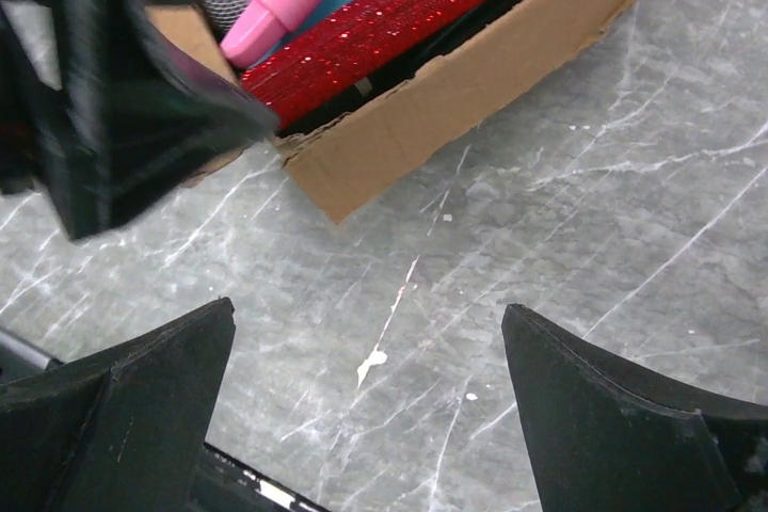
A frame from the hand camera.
The jaws are nearer to one of the pink microphone at (267, 26) and the brown cardboard box at (346, 160), namely the brown cardboard box.
